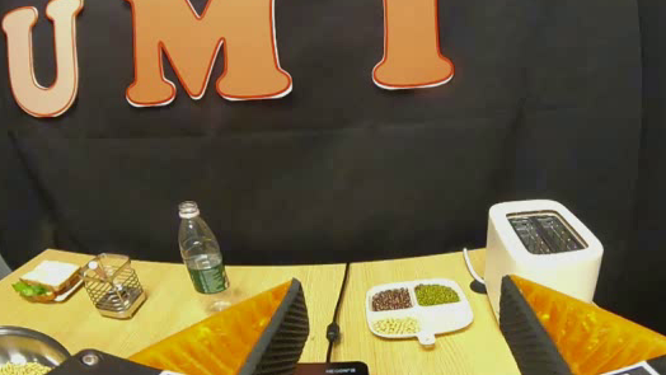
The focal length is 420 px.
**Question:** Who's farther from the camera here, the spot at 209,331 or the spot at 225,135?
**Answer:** the spot at 225,135

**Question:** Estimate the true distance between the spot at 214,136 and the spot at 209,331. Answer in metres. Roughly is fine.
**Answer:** about 0.73 m

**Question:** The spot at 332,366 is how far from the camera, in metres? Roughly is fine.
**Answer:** about 0.46 m

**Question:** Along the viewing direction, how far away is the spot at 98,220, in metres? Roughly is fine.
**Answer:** about 0.90 m

